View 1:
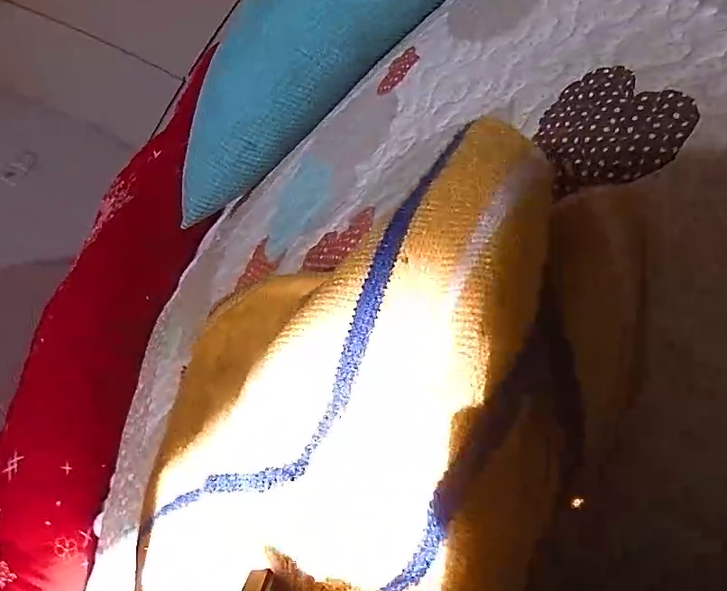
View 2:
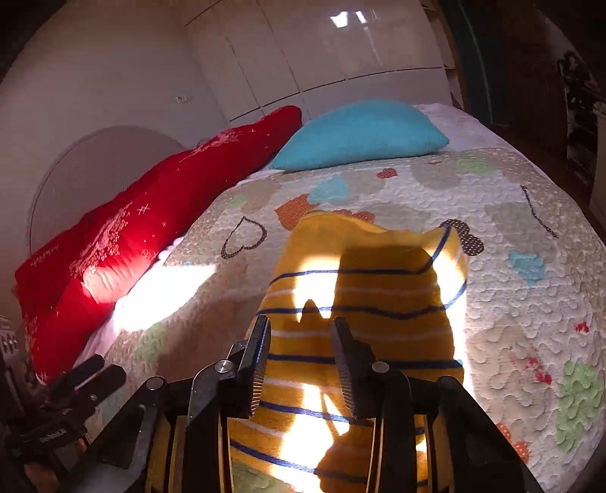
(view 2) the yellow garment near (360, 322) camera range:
6 inches
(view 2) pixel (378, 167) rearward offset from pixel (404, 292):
11 inches
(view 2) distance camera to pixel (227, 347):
11 inches
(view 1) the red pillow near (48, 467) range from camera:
22 inches
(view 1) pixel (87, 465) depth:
24 inches
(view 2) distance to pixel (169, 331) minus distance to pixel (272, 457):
8 inches
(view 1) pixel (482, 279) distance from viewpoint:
4 inches
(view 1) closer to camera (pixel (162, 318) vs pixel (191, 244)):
pixel (162, 318)
